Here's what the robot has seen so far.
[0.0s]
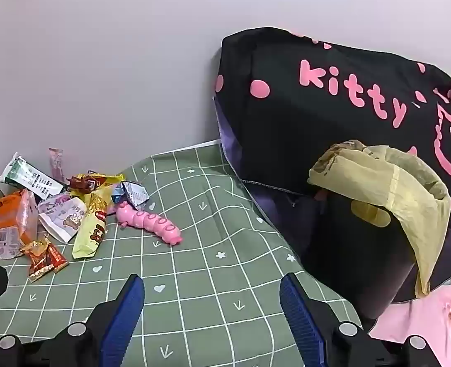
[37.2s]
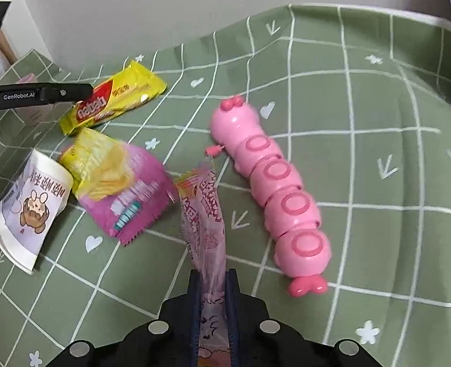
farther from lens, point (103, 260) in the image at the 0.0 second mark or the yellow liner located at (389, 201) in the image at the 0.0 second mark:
point (103, 260) in the image at the 0.0 second mark
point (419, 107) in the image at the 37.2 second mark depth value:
13 cm
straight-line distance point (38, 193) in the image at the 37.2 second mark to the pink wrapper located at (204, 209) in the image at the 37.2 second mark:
13 cm
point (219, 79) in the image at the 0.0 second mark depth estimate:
49 cm
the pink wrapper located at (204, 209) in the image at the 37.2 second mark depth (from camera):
13 cm
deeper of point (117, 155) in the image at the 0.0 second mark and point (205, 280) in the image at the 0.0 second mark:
point (117, 155) in the image at the 0.0 second mark
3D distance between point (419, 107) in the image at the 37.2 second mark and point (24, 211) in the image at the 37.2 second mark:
30 cm
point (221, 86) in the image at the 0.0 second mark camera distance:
48 cm
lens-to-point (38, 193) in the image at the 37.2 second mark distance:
16 cm
